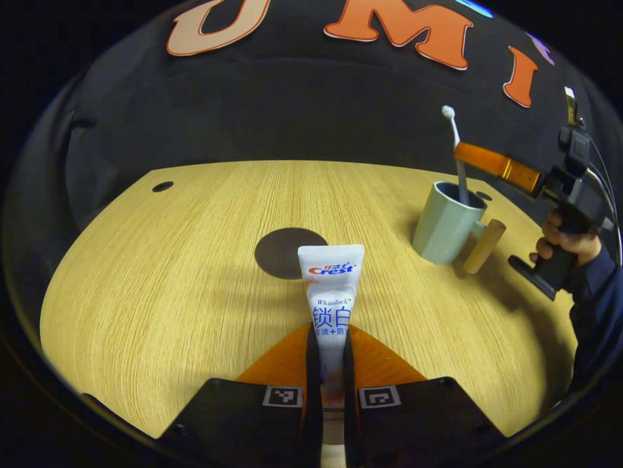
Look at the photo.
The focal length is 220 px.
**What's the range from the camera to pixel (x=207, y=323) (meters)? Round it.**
roughly 0.17 meters

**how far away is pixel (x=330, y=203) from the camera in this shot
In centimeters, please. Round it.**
roughly 36 centimeters

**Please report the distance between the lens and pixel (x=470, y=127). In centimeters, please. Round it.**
roughly 44 centimeters

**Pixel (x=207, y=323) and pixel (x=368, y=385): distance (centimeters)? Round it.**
roughly 16 centimeters

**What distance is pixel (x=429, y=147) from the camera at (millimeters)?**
roughly 539 millimeters

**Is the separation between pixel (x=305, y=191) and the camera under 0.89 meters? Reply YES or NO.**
YES

